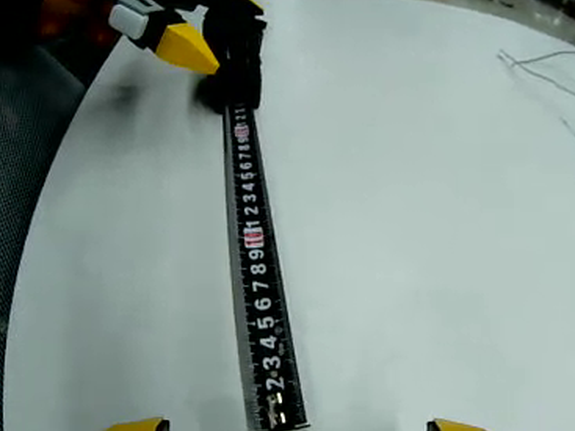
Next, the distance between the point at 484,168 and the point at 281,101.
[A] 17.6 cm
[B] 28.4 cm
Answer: A
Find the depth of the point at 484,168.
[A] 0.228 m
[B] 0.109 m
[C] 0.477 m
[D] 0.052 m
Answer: A
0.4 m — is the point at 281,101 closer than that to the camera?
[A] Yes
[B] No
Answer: A
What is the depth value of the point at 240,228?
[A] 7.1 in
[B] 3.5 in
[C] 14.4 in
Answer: A
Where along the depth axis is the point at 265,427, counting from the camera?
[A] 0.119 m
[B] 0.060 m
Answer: A
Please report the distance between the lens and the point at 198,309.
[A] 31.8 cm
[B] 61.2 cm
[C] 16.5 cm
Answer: C
